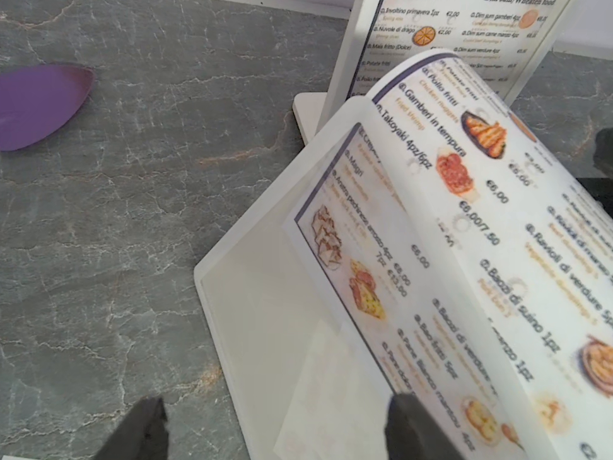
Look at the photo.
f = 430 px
If the Dim Sum menu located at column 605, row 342 were packed so it is in the same image column as the purple trowel, would that mean pushing it left? Return JSON. -> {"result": "yes"}
Sweeping your eyes left to right across the picture, which one do you see second, the Dim Sum menu or the purple trowel? Return JSON. -> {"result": "the Dim Sum menu"}
Flicking between left and right images of a stereo camera here, which would appear to jump more: the Dim Sum menu or the purple trowel? Return JSON. -> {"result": "the Dim Sum menu"}
